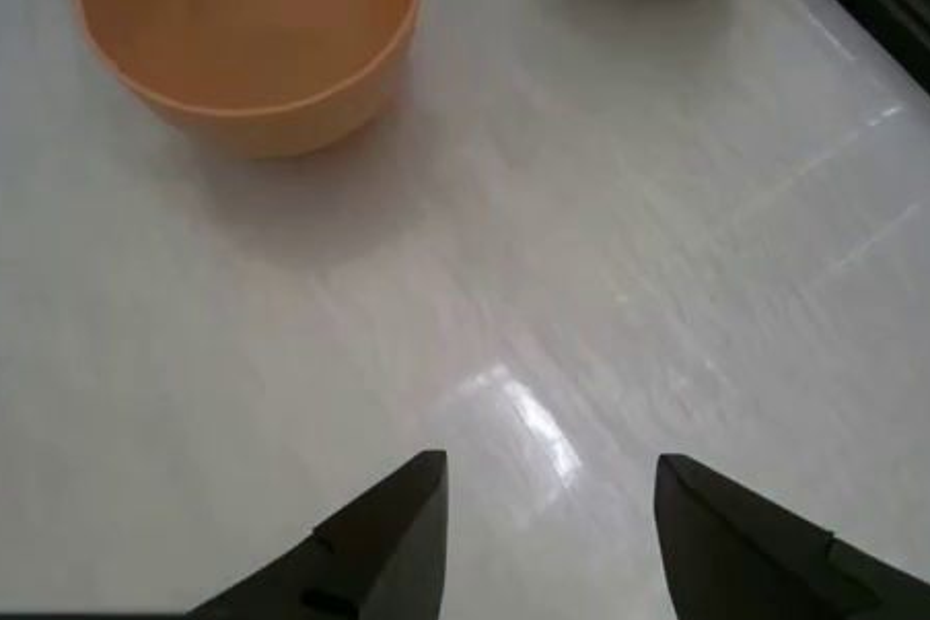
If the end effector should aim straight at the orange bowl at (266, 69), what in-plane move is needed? Shift it 0.123 m to the left and 0.081 m up.
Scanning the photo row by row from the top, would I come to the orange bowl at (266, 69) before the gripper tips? Yes.
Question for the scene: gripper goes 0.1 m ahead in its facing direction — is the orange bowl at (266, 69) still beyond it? yes
